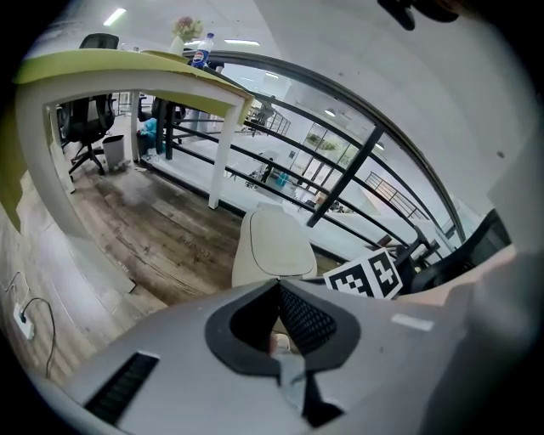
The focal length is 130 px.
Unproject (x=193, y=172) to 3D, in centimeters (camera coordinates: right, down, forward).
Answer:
(-69.4, -38.1, 96.3)

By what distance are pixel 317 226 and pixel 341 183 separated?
0.454 m

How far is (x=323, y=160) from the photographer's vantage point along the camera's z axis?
722 mm

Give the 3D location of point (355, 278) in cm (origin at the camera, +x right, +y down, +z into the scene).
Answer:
(10.2, 7.8, 13.5)

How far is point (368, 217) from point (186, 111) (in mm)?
2267

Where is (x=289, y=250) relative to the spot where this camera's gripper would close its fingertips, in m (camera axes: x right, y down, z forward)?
(0.037, 0.047, 0.259)

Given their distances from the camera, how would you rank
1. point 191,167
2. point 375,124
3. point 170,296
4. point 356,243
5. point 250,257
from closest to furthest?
point 250,257, point 170,296, point 375,124, point 191,167, point 356,243

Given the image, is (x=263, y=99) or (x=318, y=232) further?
(x=318, y=232)

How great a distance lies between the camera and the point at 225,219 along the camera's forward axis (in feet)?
2.838

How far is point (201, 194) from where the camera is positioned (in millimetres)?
910

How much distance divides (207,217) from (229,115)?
63.3cm

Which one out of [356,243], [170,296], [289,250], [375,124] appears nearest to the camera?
[289,250]

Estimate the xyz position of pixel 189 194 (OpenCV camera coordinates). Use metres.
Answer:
(-0.664, -0.173, 0.888)

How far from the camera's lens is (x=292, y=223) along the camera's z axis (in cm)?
46.2

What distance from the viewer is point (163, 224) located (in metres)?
0.636

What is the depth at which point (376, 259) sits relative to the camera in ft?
0.425

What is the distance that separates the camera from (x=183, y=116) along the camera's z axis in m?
1.100

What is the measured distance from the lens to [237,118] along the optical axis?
0.542 m

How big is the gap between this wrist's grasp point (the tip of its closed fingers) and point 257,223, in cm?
30.1

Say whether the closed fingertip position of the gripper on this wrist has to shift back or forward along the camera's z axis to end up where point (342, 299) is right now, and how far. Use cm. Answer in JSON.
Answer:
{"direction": "back", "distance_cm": 4.6}

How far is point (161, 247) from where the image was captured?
544 millimetres

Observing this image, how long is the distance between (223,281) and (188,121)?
1631mm

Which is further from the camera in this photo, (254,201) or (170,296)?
(254,201)

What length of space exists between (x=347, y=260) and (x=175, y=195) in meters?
1.459

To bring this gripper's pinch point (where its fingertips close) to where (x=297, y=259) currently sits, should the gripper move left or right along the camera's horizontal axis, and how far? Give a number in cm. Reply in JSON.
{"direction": "right", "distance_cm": 5.8}

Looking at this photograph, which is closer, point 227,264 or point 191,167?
point 227,264

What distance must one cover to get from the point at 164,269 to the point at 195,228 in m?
0.302
